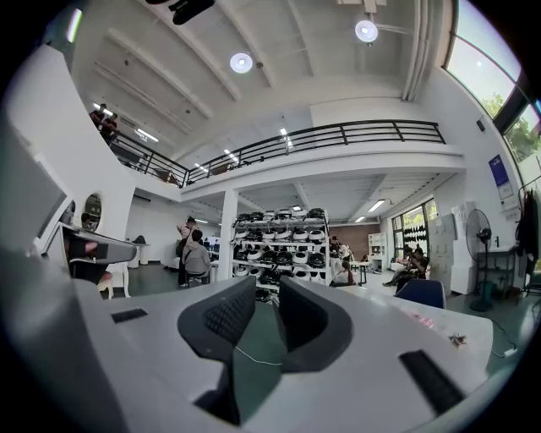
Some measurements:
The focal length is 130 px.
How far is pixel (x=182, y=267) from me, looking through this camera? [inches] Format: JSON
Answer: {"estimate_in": 98.8}
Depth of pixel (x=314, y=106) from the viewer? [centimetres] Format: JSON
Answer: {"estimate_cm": 307.9}
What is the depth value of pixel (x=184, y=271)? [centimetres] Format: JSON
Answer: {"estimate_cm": 251.5}
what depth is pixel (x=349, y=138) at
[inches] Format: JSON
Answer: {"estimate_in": 93.1}
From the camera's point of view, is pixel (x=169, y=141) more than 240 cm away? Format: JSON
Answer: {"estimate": true}
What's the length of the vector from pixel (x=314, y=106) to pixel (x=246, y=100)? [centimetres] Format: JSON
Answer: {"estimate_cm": 283.3}
